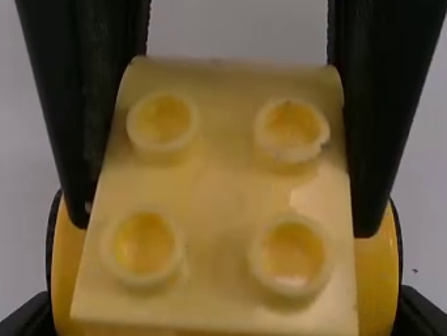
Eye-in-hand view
Depth estimate for the four-studded block at (x=217, y=209), please. Use cm. 6.8
Is point (x=395, y=304) nearer than 3 cm to the camera or not? no
Give me the range from the camera to point (x=245, y=229). Use cm. 6.7
Taking depth into account, what's the distance between the four-studded block at (x=217, y=209) and point (x=116, y=19)? Use cm. 3.6
Seen from the camera, which is farther off, point (x=235, y=132) or point (x=324, y=3)? point (x=324, y=3)
Say the depth of point (x=59, y=51). Use cm. 6.2
